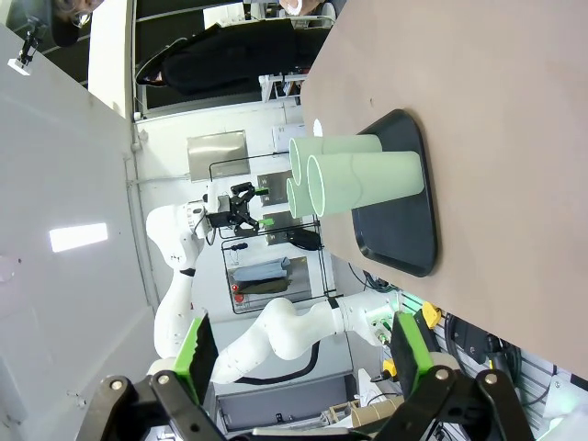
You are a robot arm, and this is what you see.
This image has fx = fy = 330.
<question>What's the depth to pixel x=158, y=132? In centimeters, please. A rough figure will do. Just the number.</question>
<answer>415</answer>
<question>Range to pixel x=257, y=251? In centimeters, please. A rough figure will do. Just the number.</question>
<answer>431</answer>
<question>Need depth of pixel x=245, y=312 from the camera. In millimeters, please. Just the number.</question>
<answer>4289</answer>
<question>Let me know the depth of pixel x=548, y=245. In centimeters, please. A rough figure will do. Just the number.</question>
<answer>25</answer>
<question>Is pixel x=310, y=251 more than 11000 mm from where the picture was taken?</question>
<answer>no</answer>
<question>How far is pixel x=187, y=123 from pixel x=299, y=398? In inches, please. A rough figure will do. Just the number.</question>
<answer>170</answer>
